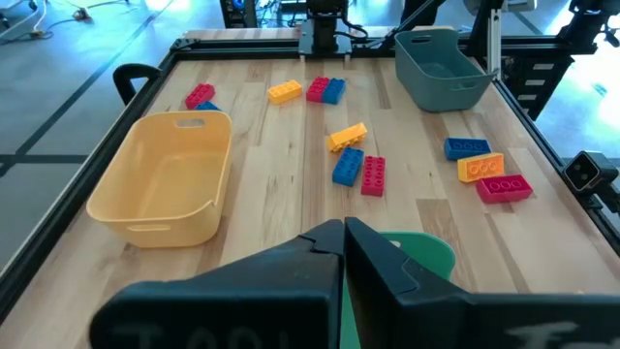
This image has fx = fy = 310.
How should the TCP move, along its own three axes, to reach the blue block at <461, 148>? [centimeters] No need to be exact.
right: 22, down: 7, forward: 38
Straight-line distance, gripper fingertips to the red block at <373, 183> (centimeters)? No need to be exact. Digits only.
35
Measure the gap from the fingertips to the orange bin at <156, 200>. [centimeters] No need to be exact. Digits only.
42
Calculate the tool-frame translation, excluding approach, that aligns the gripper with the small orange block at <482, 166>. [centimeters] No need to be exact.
right: 24, down: 9
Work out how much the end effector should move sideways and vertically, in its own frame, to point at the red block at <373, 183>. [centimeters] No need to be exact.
right: 7, down: 11
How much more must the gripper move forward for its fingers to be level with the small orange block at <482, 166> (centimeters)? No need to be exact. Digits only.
34
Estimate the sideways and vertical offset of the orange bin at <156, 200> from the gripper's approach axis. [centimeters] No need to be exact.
left: 24, down: 13
